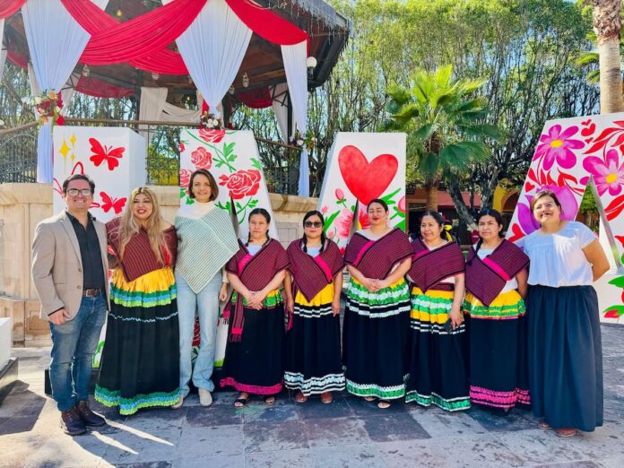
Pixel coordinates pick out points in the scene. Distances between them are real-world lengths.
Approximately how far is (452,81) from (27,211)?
12.5 m

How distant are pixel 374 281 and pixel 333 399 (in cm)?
104

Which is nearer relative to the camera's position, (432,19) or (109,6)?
(109,6)

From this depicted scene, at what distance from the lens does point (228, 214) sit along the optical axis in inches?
131

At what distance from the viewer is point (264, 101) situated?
33.3 feet

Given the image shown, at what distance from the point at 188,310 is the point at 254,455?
1.18 metres

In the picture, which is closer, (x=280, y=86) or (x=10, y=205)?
(x=10, y=205)

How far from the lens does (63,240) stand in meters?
2.64

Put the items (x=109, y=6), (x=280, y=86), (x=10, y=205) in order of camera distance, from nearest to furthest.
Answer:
(x=10, y=205), (x=109, y=6), (x=280, y=86)

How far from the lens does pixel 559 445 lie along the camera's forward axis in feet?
8.66

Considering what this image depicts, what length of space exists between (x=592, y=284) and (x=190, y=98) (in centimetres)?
1021

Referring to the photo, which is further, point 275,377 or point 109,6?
point 109,6

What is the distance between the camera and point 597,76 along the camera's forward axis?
43.4 feet

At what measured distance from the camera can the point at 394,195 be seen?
3.76 meters

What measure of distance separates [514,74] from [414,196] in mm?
7524

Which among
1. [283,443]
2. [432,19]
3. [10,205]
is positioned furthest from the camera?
[432,19]

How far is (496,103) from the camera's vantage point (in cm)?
1415

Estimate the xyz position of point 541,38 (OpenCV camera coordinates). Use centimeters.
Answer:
(762, -651, 1371)

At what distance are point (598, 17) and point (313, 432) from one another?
7.92 m

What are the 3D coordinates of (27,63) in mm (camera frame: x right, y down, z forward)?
(-5515, -3309, 7988)

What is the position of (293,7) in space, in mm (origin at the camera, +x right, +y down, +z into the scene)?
(-309, -3802, 6926)

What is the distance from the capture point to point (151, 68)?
7957 mm

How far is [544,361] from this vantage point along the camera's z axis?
2.87 meters
